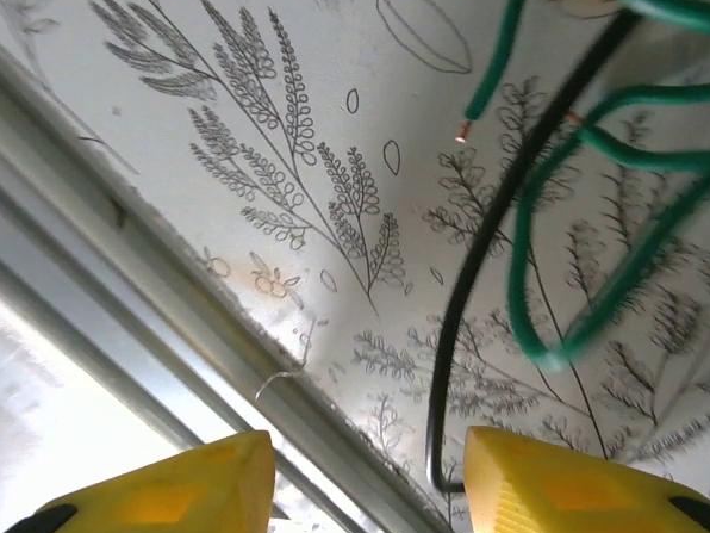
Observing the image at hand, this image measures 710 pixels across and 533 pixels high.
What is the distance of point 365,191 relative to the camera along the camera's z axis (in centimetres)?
9.8

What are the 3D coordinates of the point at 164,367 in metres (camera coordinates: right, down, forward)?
(-0.064, 0.034, 0.157)

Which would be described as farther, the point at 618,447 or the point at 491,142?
the point at 618,447

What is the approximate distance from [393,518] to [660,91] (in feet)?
0.509

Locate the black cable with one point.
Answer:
[455, 299]

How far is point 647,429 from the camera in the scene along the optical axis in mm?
112

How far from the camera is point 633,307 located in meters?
0.095

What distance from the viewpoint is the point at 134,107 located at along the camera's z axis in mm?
104

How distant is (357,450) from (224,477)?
0.089m

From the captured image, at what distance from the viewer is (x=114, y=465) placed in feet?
0.699

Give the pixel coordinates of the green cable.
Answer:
(517,273)

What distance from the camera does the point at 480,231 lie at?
0.095 metres

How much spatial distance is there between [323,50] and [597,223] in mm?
61

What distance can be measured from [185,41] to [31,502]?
12.00 inches

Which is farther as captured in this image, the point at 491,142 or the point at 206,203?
the point at 206,203

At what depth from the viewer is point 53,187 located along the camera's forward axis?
0.126 metres

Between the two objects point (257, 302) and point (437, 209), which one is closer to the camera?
point (437, 209)

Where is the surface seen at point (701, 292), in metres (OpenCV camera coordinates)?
(0.068, 0.005, 0.089)

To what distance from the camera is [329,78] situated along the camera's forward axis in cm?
8.7
